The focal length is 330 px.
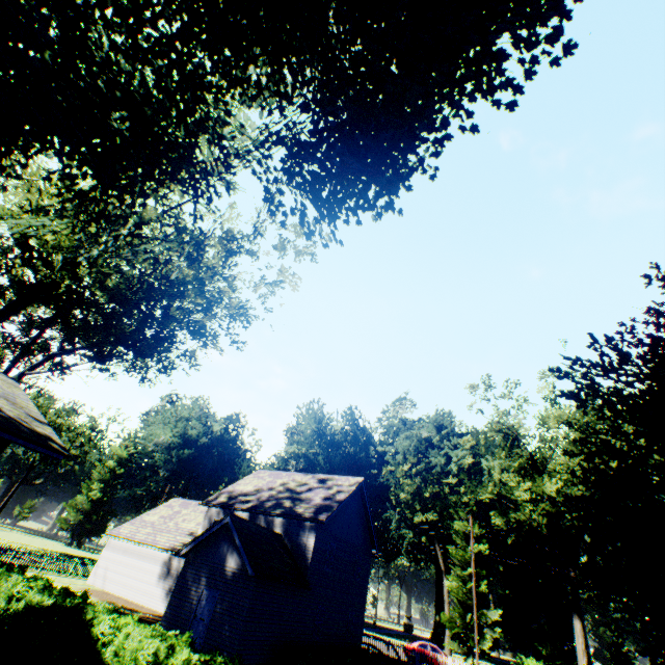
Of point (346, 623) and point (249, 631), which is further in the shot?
point (346, 623)

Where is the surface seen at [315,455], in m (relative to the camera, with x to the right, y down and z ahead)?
(-3.23, 23.20, 62.66)

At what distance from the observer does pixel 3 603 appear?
33.1 ft

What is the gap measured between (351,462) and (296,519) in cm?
4275

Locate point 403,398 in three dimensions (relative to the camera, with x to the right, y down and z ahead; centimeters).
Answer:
(1470, 1363, 6869)

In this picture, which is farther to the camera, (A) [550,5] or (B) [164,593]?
(B) [164,593]

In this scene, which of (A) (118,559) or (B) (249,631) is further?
(A) (118,559)

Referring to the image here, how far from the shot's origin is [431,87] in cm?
639

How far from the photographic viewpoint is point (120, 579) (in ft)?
85.3

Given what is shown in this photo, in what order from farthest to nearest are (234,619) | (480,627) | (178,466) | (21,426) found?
(178,466) → (480,627) → (234,619) → (21,426)

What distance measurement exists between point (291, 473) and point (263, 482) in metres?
2.76

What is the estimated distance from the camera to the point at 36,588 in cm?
1010

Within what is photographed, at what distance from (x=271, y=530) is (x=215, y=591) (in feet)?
16.8

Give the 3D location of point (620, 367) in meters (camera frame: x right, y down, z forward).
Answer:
(5.77, 0.70, 6.66)

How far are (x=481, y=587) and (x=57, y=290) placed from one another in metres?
54.0

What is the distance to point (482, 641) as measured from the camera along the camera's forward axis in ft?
128

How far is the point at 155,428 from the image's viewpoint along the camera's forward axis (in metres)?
73.8

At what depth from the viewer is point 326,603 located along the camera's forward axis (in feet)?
71.6

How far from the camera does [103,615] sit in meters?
8.39

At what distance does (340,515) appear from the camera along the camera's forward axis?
2481cm

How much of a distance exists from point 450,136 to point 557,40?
15.3 ft

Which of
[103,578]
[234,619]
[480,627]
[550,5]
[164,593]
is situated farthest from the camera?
[480,627]

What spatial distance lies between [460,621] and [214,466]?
55777 mm
